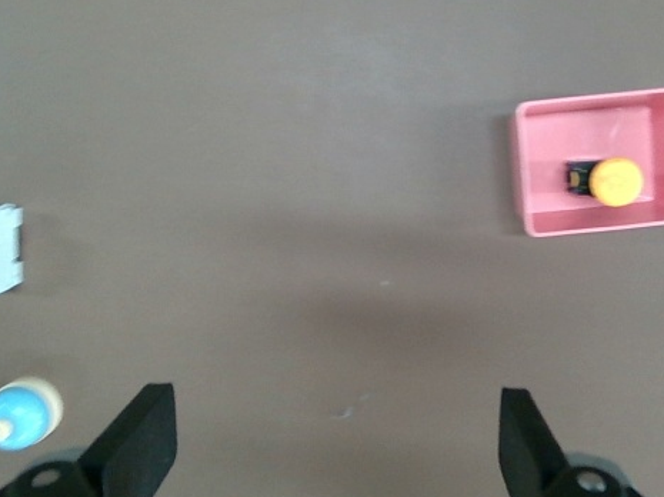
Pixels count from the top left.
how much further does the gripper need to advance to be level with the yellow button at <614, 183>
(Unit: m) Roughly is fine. Approx. 0.27 m.
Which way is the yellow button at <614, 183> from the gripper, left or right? Easy: right.
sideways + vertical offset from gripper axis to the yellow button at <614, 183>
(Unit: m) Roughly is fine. The gripper should go 0.20 m right and 0.04 m up.
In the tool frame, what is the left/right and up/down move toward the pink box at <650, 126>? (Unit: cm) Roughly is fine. The in-plane displacement from the gripper axis to the pink box at <650, 126> amounts to 26 cm right and 9 cm up.
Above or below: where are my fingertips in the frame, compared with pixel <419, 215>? In the frame, the fingertips are below pixel <419, 215>.
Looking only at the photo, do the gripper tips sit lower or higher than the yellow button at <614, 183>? In the photo, the gripper tips appear lower than the yellow button at <614, 183>.
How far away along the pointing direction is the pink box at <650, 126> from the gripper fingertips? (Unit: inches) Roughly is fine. Around 14 in forward.
